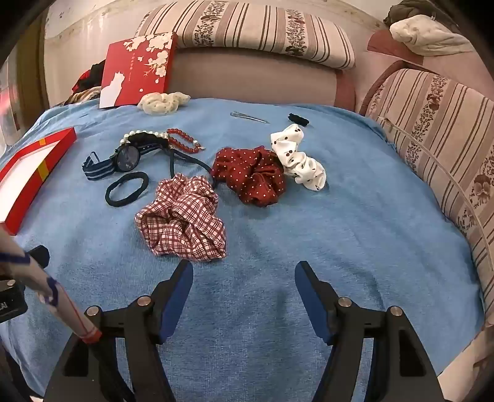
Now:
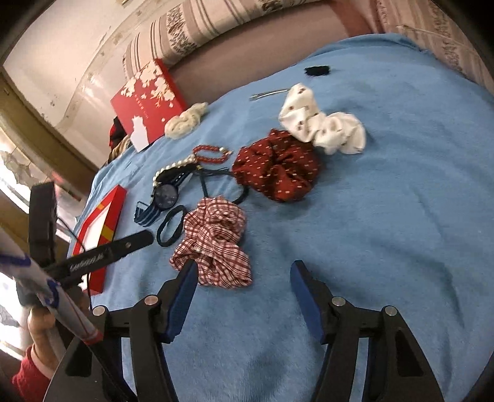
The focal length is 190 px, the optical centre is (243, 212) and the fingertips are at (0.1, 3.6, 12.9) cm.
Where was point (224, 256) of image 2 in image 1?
[209, 225]
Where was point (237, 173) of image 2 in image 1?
[219, 165]
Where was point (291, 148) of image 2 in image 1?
[272, 166]
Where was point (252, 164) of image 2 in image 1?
[239, 163]
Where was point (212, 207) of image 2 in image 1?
[197, 181]
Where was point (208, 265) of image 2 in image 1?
[182, 231]
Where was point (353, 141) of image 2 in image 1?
[317, 181]
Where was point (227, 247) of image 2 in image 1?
[213, 218]
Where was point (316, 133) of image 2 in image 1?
[297, 164]
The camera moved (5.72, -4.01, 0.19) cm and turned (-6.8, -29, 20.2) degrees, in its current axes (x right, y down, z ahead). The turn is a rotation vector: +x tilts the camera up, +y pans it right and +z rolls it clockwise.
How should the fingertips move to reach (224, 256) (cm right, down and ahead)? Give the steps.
Same point in image 1: (209, 225)
Lens distortion: small
Without the rotation = (209, 225) rotated by (6.8, 29, -20.2) degrees = (309, 196)
Shift in x = 309 − 224 = 85 px
Pixels from centre = 309 − 243 = 66 px
Depth = (focal length × move right − pixels from centre × move ahead) ÷ shift = (190 × 5.72 − 66 × 0.19) ÷ 85 = (1086.8 − 12.54) ÷ 85 = 1074.26 ÷ 85 = 12.6 cm
Right of the camera = (x − centre x) × depth ÷ focal length = (224 − 243) × 12.6 ÷ 190 = -1.3 cm
Down from the camera = (y − centre y) × depth ÷ focal length = (256 − 212) × 12.6 ÷ 190 = 2.9 cm
From the fingertips = (right, down, depth) − fingertips = (-1.3, 2.9, 12.6) − (0.1, 3.6, 12.9) = (-1.4, -0.7, -0.3) cm
Between the fingers? yes
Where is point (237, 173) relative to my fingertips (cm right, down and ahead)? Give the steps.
Same point in image 1: (219, 165)
Lens distortion: small
Without the rotation = (219, 165) rotated by (6.8, 29, -20.2) degrees = (297, 132)
Shift in x = 297 − 237 = 60 px
Pixels from centre = 297 − 243 = 54 px
Depth = (focal length × move right − pixels from centre × move ahead) ÷ shift = (190 × 5.72 − 54 × 0.19) ÷ 60 = (1086.8 − 10.26) ÷ 60 = 1076.54 ÷ 60 = 17.9 cm
Right of the camera = (x − centre x) × depth ÷ focal length = (237 − 243) × 17.9 ÷ 190 = -0.6 cm
Down from the camera = (y − centre y) × depth ÷ focal length = (173 − 212) × 17.9 ÷ 190 = -3.7 cm
From the fingertips = (right, down, depth) − fingertips = (-0.6, -3.7, 17.9) − (0.1, 3.6, 12.9) = (-0.7, -7.3, 5.0) cm
Between the fingers? no
